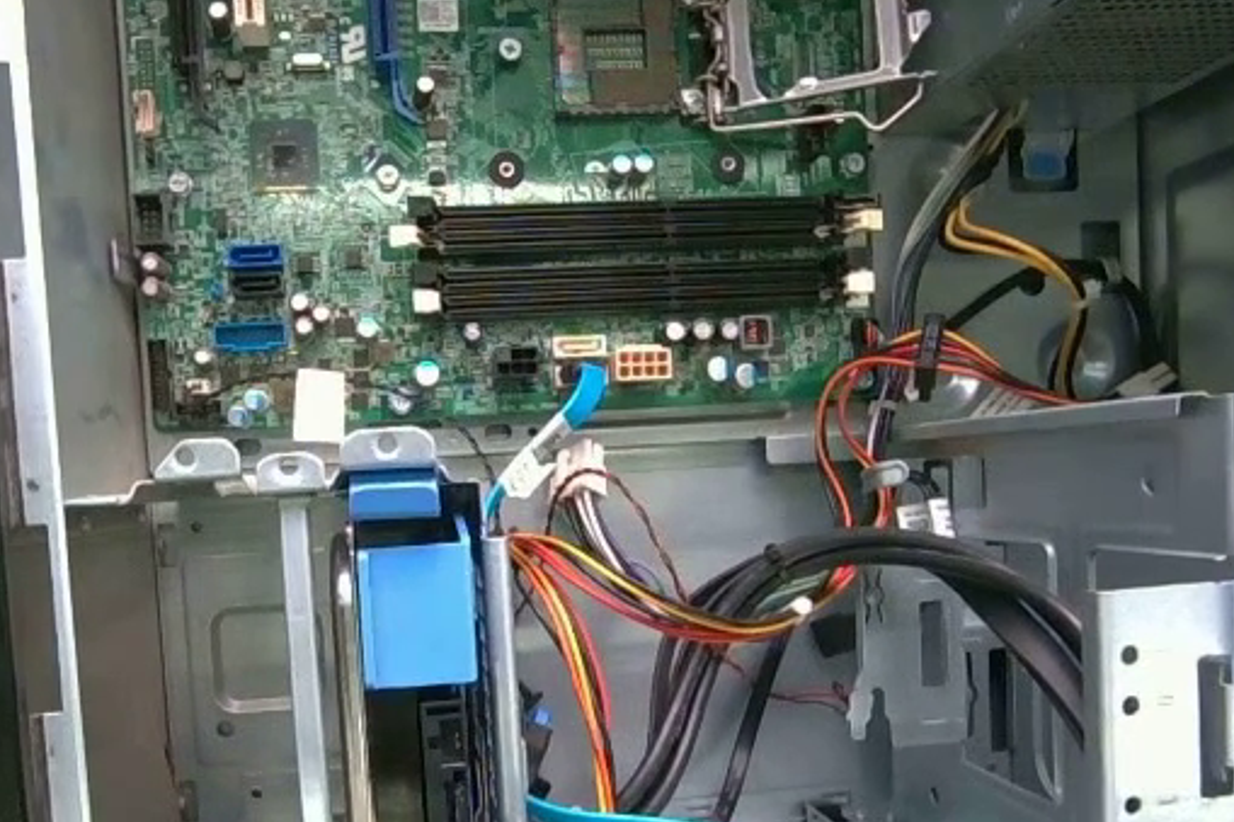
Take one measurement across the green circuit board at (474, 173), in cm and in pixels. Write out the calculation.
Real size ~ 24.8 cm
Opposite edges: (133, 183), (867, 162)
Size in the image = sqrt((867 - 133)**2 + (183 - 162)**2) = 734 px
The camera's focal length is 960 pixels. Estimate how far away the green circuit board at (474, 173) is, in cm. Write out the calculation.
Depth = focal length * real size / size in the image = 960 * 24.8 / 734 = 32.4 cm
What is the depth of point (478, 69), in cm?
32.0
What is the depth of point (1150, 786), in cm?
19.1
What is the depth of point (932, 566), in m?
0.260
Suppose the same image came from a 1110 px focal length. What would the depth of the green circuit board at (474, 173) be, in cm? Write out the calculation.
Depth = focal length * real size / size in the image = 1110 * 24.8 / 734 = 37.5 cm
